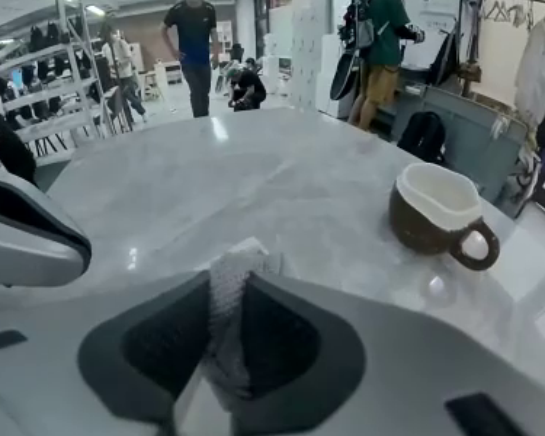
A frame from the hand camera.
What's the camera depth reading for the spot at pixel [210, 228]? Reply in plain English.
About 25.2 centimetres from the camera.
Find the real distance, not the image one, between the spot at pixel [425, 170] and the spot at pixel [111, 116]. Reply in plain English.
Looks like 315.4 centimetres.
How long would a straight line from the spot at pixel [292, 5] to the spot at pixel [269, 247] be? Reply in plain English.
My estimate is 380.6 centimetres.
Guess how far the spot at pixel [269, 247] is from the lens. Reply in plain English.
Around 23.9 centimetres.
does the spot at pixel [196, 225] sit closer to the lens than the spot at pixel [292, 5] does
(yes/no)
Yes.
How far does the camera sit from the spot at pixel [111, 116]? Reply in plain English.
212.5 centimetres.
